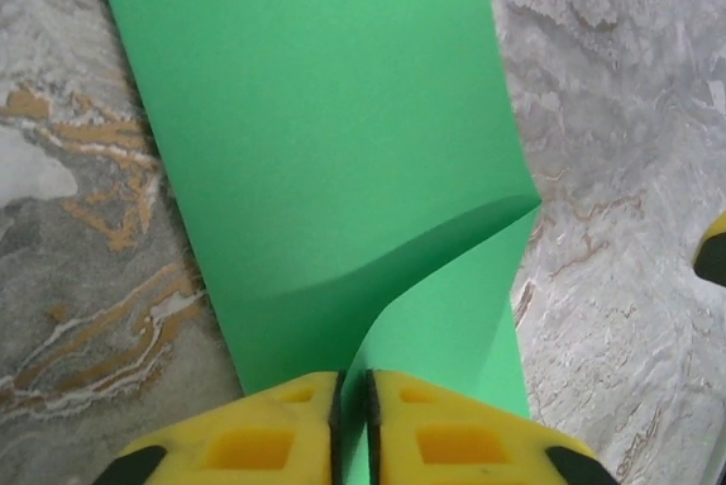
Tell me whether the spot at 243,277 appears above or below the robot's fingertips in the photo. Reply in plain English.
In the photo, the spot at 243,277 is above the robot's fingertips.
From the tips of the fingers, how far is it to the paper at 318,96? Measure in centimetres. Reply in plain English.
The separation between the fingertips and the paper at 318,96 measures 6 centimeters.
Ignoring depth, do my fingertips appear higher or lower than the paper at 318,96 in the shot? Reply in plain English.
In the shot, the fingertips appear lower than the paper at 318,96.
